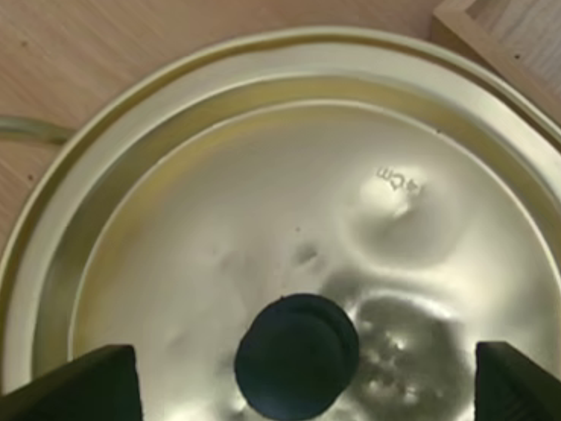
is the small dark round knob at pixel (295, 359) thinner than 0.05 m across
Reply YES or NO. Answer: YES
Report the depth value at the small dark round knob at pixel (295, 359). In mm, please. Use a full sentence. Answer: From where the picture was taken, the small dark round knob at pixel (295, 359) is about 121 mm away.
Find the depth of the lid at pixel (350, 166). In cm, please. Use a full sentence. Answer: The lid at pixel (350, 166) lies at roughly 16 cm from the camera.
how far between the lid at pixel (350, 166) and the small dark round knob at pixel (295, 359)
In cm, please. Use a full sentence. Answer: The distance of the lid at pixel (350, 166) from the small dark round knob at pixel (295, 359) is about 6 cm.
